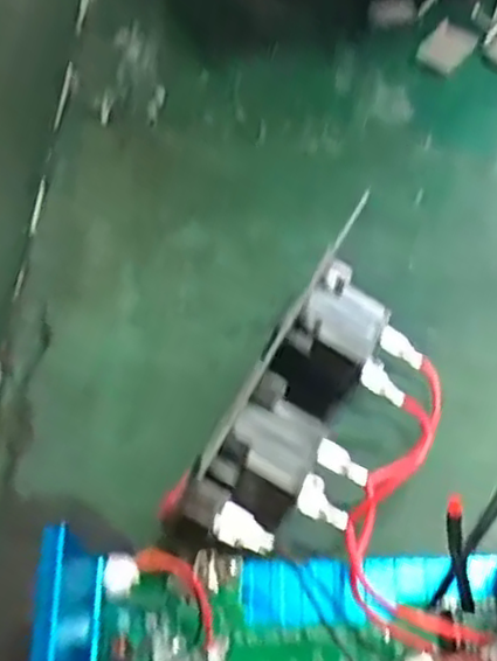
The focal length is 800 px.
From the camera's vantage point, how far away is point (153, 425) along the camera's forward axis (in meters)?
0.297

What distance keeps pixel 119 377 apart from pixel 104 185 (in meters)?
0.088

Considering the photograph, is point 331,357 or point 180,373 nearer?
point 331,357

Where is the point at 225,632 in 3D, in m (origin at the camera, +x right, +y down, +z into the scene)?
(-0.008, 0.092, 0.236)

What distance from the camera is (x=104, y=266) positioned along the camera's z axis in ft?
1.087

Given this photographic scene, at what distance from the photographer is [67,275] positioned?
0.333 m

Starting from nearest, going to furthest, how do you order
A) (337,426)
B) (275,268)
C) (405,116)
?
1. (337,426)
2. (275,268)
3. (405,116)

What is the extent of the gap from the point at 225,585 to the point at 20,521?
0.265 feet

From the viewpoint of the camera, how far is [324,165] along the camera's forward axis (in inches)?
14.08

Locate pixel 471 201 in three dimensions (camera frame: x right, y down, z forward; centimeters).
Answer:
(9.3, -5.3, 33.7)

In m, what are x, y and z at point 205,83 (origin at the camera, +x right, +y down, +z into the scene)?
(-0.018, -0.107, 0.382)

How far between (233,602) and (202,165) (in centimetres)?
19.3

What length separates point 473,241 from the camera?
32.7 cm

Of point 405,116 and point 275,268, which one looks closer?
point 275,268

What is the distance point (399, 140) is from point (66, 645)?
247 mm

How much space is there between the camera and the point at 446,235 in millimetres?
328

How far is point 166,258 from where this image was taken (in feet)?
1.082

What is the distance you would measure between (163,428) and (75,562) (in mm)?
69

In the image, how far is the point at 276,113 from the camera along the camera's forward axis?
37.5 cm

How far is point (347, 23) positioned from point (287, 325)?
0.185m

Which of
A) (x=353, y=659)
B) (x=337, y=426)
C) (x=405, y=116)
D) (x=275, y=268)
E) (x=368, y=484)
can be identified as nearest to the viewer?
(x=353, y=659)

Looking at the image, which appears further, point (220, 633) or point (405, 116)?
point (405, 116)

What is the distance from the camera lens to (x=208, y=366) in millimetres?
309
